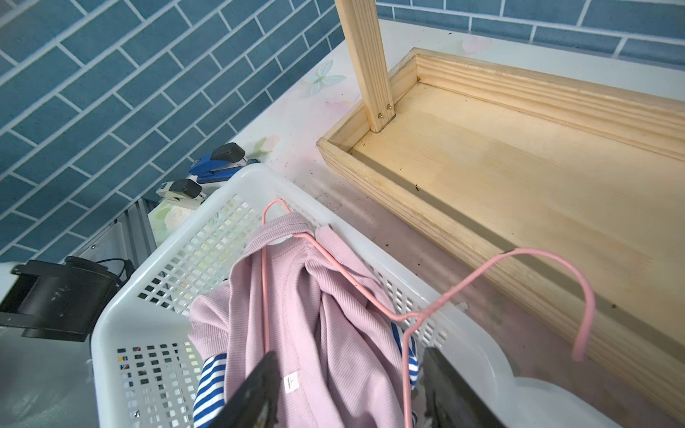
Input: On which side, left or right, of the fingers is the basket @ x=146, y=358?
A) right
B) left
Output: B
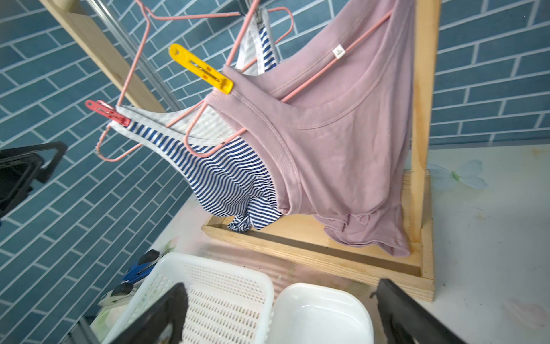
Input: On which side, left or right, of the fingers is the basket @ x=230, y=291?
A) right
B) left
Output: B
